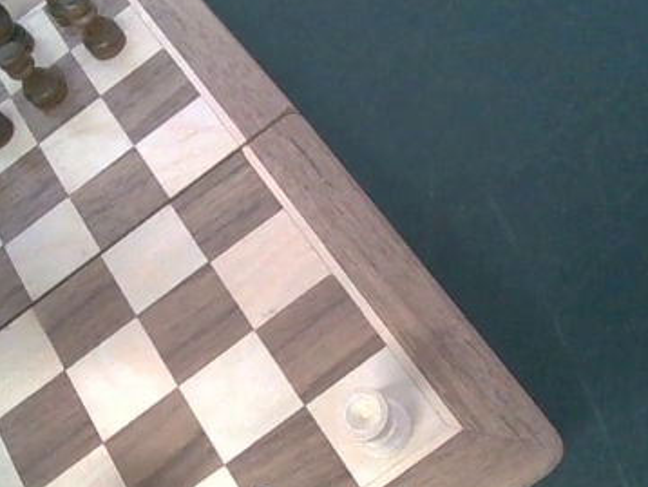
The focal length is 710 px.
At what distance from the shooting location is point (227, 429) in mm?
215

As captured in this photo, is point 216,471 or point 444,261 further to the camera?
point 444,261

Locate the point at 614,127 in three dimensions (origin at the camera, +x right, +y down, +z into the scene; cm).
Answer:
(10.0, -4.0, 24.8)

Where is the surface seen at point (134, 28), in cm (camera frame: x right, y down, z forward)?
(-7.5, -8.5, 28.4)

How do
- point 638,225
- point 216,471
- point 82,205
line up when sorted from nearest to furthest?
1. point 216,471
2. point 638,225
3. point 82,205

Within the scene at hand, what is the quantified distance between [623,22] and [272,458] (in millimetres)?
197

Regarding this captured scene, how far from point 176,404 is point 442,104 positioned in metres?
0.144

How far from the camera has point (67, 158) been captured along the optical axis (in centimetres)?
26.8

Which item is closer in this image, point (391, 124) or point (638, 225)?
point (638, 225)

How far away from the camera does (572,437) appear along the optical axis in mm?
214

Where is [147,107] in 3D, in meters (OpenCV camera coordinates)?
(-0.066, -0.050, 0.268)

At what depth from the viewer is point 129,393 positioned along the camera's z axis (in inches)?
8.92

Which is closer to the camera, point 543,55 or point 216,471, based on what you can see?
point 216,471

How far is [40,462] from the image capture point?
22.5 centimetres

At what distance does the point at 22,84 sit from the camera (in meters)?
0.272

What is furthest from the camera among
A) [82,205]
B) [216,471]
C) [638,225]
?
[82,205]

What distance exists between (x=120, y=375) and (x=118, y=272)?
1.44 inches

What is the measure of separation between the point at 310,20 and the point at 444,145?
0.082 metres

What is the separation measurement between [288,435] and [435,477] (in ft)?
0.147

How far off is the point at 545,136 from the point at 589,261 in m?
0.048

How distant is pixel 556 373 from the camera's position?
0.222 meters

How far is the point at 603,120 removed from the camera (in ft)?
0.821

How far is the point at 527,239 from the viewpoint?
240 millimetres
